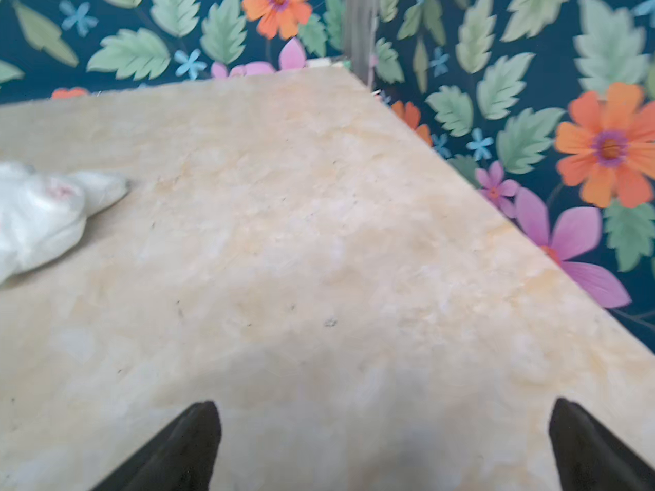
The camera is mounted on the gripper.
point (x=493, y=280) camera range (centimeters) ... 24.1
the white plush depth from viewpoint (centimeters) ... 21.4
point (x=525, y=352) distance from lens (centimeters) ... 20.4
